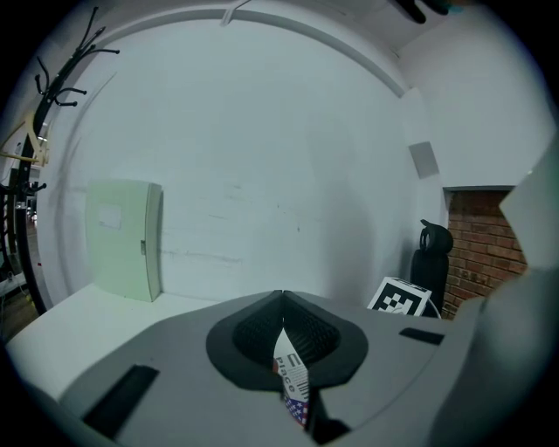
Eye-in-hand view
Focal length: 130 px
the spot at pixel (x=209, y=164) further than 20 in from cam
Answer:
no
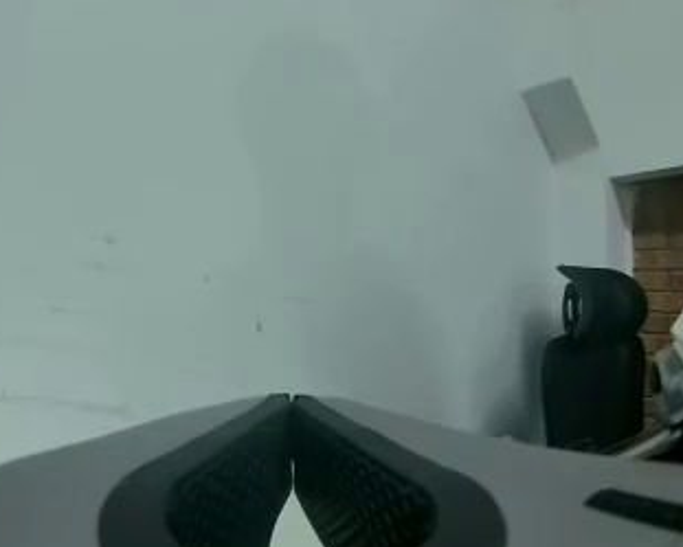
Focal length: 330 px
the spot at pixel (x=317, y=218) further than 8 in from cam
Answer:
yes
